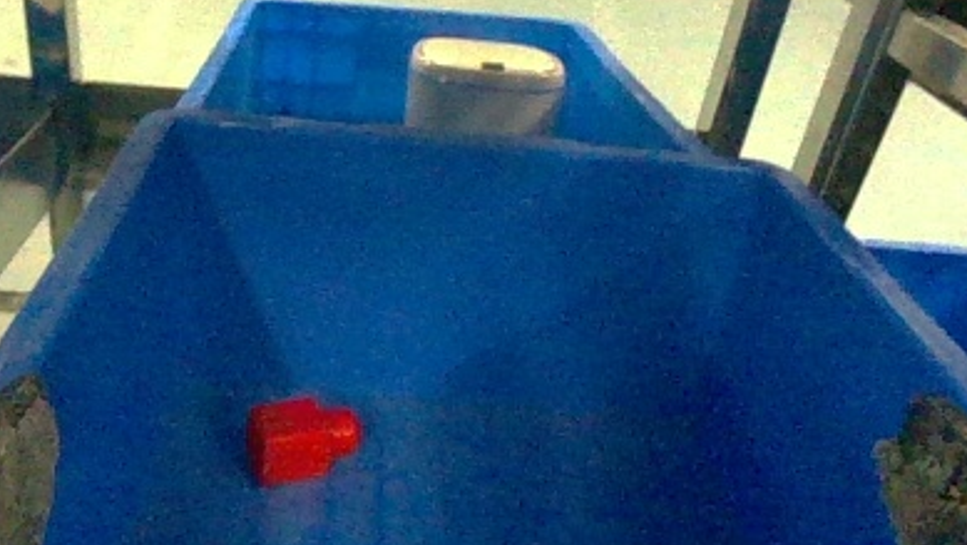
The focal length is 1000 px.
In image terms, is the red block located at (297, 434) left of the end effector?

Yes

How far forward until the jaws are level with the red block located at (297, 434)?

30.8 centimeters

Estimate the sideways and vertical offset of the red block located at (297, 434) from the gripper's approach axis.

Left by 6.0 centimeters, down by 30.2 centimeters

